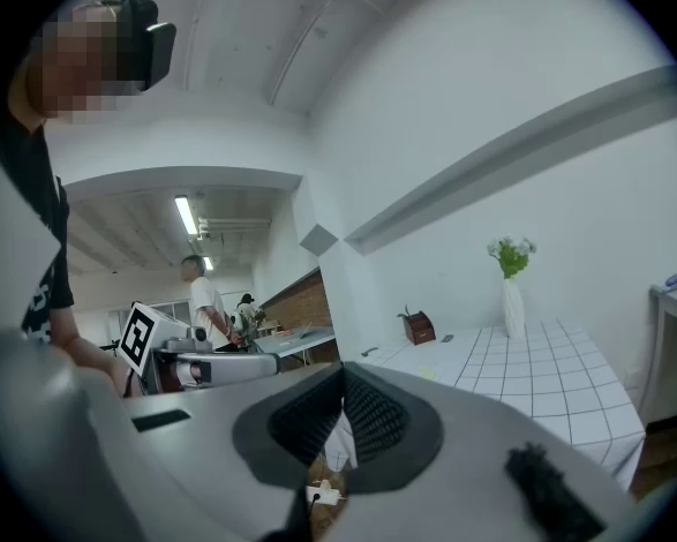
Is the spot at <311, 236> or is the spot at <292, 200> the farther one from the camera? spot at <292, 200>
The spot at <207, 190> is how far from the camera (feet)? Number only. 7.5
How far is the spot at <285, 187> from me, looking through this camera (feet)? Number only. 5.0
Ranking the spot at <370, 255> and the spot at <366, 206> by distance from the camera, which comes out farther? spot at <370, 255>
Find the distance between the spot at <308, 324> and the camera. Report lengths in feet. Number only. 8.2
